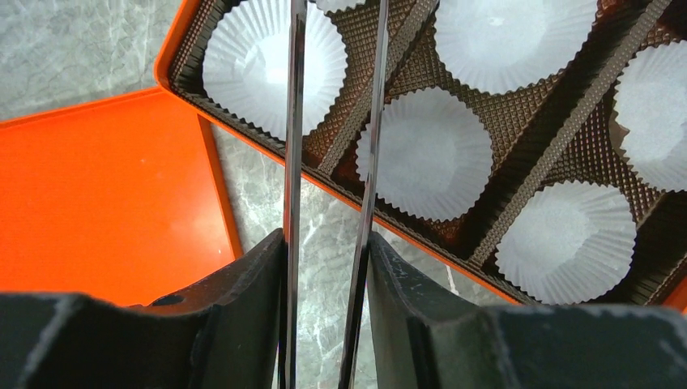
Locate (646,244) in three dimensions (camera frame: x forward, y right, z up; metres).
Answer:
(0.217, 0.191, -0.030)

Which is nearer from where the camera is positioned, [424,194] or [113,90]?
[424,194]

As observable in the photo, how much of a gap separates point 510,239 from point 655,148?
9.7 cm

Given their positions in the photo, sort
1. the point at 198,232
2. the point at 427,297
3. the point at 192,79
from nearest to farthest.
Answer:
the point at 427,297
the point at 192,79
the point at 198,232

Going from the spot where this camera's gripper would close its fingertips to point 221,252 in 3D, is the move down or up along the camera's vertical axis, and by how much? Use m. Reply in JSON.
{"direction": "down", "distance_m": 0.024}

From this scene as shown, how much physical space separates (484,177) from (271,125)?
136 millimetres

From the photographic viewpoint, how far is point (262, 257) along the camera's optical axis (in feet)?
0.354

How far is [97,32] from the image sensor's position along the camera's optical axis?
24.4 cm

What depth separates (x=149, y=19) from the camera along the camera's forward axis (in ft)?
0.790

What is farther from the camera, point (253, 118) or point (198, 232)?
point (198, 232)

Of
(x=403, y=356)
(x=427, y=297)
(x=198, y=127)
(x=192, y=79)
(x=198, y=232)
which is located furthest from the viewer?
(x=198, y=232)

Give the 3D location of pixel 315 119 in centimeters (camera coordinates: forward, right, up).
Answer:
(21.9, -1.7, 4.8)

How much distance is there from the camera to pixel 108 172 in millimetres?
257

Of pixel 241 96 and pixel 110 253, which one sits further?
pixel 110 253

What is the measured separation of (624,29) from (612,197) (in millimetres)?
94

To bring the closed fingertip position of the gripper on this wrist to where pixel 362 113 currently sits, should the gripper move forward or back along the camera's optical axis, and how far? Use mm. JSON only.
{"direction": "forward", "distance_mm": 44}

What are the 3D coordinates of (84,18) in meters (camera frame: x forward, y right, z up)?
(0.243, -0.181, 0.125)

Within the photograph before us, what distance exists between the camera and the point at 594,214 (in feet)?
0.726

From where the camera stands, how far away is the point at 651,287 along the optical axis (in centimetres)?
20.5

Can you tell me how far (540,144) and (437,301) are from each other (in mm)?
162

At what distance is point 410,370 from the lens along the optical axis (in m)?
0.060

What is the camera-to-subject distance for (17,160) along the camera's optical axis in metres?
0.261

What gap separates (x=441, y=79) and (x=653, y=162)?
134mm

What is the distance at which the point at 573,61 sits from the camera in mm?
207

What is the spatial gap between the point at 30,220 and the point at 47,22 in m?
0.147

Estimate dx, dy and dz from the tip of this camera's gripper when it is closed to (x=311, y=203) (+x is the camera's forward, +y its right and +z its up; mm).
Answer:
(105, -16, 13)

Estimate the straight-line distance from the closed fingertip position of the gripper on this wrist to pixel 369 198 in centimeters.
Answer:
2.5
